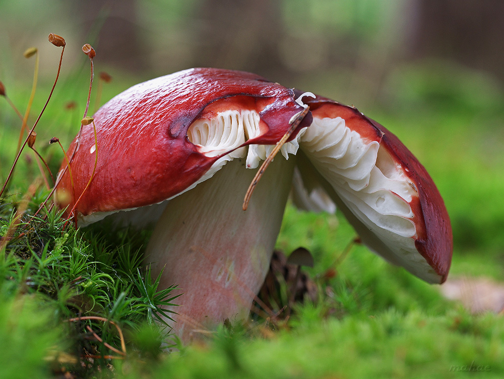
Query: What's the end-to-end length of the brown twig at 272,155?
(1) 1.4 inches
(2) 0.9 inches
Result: (2) 0.9 inches
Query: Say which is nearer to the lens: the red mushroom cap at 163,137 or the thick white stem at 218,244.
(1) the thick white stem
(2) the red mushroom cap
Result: (2) the red mushroom cap
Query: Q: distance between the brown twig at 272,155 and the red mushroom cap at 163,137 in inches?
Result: 0.9 inches.
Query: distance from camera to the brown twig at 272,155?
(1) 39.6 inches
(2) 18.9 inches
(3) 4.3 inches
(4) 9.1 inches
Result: (3) 4.3 inches
